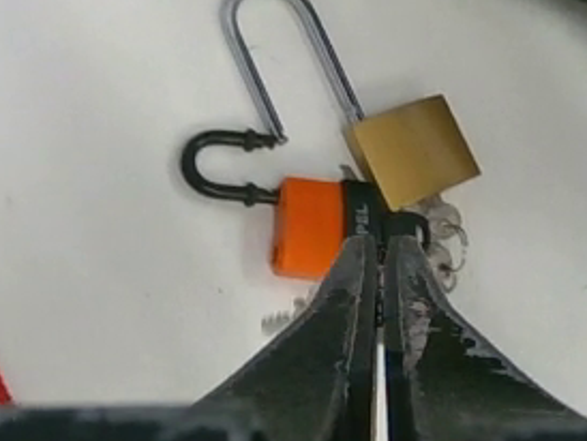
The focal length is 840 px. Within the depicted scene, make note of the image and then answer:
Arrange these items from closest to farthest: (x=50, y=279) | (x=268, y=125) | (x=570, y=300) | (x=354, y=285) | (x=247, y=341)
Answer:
(x=354, y=285) → (x=50, y=279) → (x=247, y=341) → (x=268, y=125) → (x=570, y=300)

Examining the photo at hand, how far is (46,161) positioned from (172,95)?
0.196 ft

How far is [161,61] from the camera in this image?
365 mm

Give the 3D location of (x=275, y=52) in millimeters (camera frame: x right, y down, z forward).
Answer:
(-8, -78, 388)

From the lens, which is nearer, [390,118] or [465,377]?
[465,377]

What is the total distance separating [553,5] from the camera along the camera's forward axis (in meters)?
0.47

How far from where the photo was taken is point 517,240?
41.4cm

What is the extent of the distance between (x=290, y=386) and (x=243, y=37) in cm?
31.3

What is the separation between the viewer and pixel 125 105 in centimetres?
35.4

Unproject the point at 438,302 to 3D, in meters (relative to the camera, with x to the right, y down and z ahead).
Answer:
(0.019, 0.011, 0.111)

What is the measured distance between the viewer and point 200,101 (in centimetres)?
36.7

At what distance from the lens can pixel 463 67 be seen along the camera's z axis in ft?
1.41

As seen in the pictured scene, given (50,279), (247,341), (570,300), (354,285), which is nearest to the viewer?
(354,285)

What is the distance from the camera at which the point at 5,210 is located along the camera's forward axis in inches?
12.83

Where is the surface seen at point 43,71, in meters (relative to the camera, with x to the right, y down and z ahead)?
(-0.099, -0.060, 0.344)

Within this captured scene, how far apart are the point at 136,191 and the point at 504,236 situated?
0.18 meters

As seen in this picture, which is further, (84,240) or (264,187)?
(264,187)

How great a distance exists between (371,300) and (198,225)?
0.25 meters

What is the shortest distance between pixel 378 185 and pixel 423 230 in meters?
0.03

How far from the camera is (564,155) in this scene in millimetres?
441

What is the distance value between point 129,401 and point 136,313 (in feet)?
0.11

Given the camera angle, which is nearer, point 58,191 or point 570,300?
point 58,191

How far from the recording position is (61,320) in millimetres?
324
